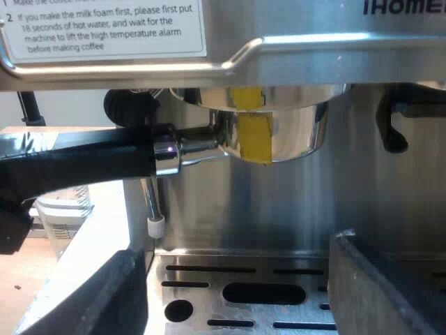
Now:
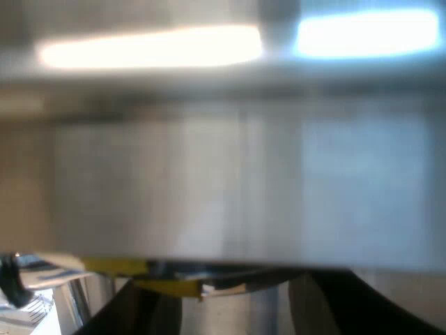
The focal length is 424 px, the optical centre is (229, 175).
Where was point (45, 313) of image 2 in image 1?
[92, 205]
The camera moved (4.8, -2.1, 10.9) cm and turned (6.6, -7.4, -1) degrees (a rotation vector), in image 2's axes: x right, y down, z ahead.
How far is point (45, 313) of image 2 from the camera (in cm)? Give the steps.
Same point in image 1: (92, 205)
Lens distortion: small
Without the rotation = (92, 205) rotated by (-6.6, 7.4, 1) degrees = (148, 251)
Parallax in x = 148 − 45 = 103 px
Pixels from centre = 148 − 229 = -81 px
Depth = (focal length × move right − pixels from centre × move ahead) / parallax = (424 × 4.8 − (-81) × 10.9) / 103 = (2035.2 − (-882.9)) / 103 = 2918.1 / 103 = 28.3 cm
